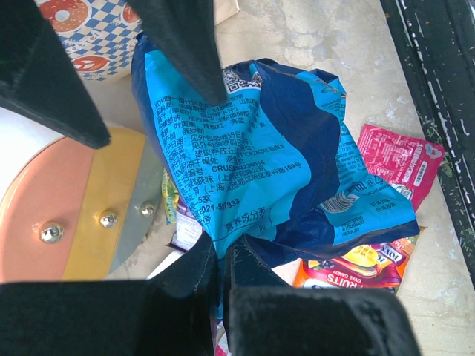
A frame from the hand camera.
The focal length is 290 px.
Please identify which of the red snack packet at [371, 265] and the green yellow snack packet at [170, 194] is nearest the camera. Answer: The red snack packet, I think.
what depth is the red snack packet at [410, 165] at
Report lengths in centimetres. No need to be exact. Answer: The camera is 35 centimeters from the red snack packet at [410, 165].
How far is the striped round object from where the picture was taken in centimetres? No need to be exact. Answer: Somewhere near 31 centimeters.
